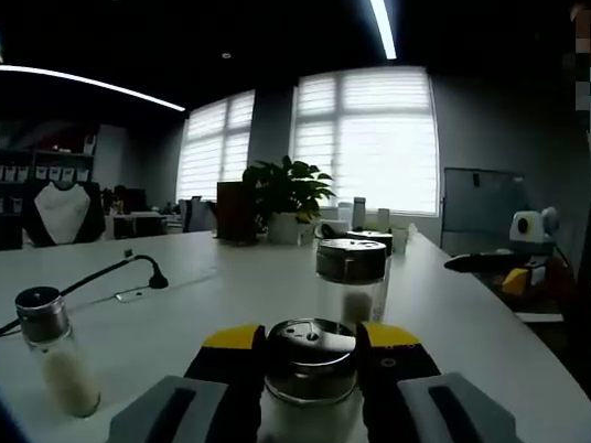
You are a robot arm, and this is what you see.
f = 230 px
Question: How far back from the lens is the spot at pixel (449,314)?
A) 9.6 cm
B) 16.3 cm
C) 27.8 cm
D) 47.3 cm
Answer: C

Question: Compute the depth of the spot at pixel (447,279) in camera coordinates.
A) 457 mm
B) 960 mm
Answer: A

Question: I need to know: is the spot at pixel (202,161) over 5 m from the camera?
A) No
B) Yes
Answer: A

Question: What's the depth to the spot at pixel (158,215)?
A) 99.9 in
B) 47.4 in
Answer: A

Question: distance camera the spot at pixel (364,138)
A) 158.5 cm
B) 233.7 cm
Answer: B

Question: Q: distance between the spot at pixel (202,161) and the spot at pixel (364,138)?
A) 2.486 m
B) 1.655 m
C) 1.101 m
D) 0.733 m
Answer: A

